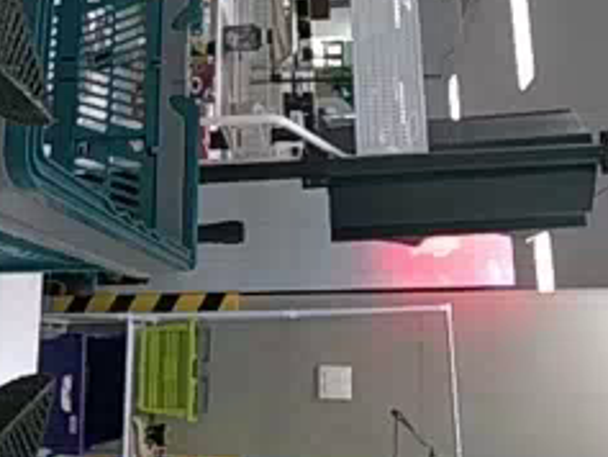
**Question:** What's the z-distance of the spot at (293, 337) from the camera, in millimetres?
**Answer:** 2198 millimetres

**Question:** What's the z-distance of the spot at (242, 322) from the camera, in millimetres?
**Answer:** 2223 millimetres

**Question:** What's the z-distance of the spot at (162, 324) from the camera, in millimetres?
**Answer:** 1965 millimetres

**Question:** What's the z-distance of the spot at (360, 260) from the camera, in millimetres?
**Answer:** 2261 millimetres

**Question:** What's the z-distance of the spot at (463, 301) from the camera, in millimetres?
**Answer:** 2178 millimetres

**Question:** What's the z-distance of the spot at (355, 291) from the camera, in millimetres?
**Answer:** 2250 millimetres

